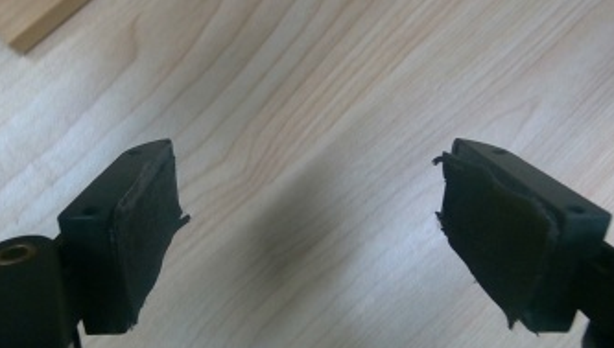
Where along the depth axis is point (x=187, y=15), counting from the camera, in mm? Format: JSON
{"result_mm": 157}
Find the distance between point (x=480, y=258) and point (x=257, y=319). Measure in mm. Format: JSON
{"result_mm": 87}
Depth check: which is nearer the camera, point (x=480, y=258) or point (x=161, y=299)? Format: JSON
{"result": "point (x=480, y=258)"}
Could you check which is nearer to the camera, point (x=74, y=218) or point (x=67, y=32)? Format: JSON
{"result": "point (x=74, y=218)"}
Point (x=187, y=15) from point (x=161, y=299), distance, in mm? Format: JSON
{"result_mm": 111}
distance camera point (x=408, y=10)
Measure in mm. Format: JSON
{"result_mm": 167}
Tell me how far into the scene point (x=257, y=319) sits, measured from the camera. Measure in mm. Format: JSON
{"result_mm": 147}
